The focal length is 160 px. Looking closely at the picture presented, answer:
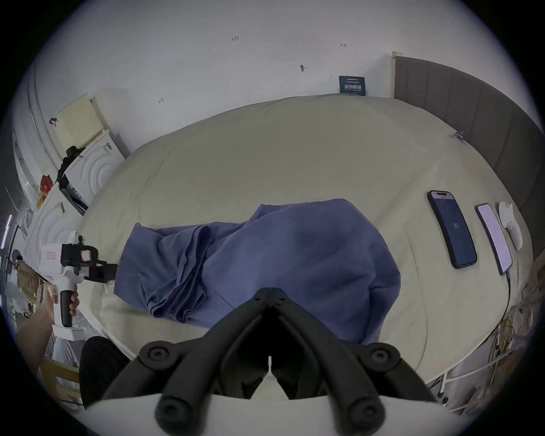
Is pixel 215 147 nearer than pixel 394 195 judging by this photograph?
No

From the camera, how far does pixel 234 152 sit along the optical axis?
408 mm

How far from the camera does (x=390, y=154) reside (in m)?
0.28

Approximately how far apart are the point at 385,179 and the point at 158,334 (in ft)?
1.49

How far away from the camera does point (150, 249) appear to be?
0.21 m

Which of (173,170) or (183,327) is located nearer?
(183,327)

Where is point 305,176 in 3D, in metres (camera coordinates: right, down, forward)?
(0.060, -0.076, 0.287)

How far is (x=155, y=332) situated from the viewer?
15.8 centimetres

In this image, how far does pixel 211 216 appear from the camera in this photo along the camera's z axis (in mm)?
275

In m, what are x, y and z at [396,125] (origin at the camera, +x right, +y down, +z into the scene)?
(0.402, -0.303, 0.362)

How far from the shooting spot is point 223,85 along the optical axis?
76.3 cm

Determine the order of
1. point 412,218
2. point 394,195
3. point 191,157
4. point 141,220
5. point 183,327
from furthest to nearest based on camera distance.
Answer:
point 191,157, point 141,220, point 394,195, point 412,218, point 183,327

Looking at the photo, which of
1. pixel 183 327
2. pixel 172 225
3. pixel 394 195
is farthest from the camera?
pixel 172 225

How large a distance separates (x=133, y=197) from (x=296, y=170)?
20.79 inches

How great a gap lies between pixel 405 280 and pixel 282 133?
447 millimetres

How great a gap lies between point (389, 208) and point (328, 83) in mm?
988

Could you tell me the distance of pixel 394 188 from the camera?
0.23 meters

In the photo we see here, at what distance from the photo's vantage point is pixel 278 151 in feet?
1.19

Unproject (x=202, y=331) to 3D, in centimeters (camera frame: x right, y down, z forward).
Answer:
(-8.7, 14.1, 15.7)

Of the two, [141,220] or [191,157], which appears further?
[191,157]

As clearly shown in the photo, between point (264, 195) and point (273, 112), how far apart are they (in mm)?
522

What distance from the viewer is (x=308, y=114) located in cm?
49.9

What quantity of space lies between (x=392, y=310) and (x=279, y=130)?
0.50 m
